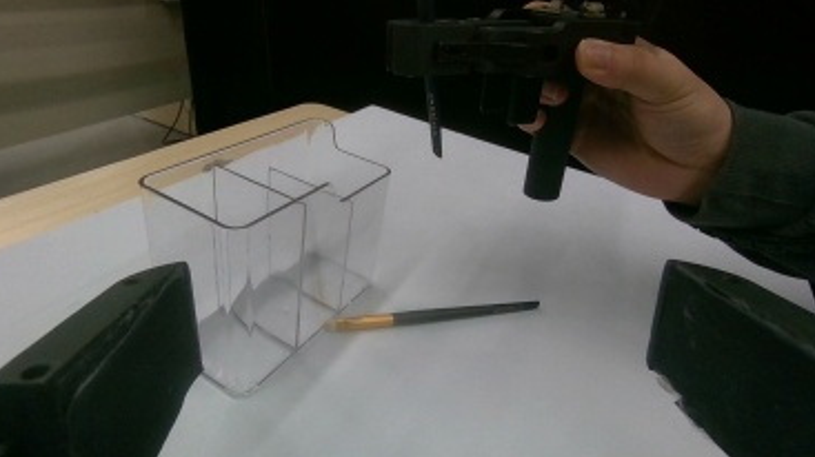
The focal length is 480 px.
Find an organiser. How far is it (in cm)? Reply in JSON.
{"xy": [307, 231], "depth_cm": 22.6}
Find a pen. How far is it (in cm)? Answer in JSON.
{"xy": [374, 320], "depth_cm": 29.0}
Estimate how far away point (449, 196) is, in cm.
45.7
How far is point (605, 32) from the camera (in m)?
0.237
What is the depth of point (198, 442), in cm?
21.6
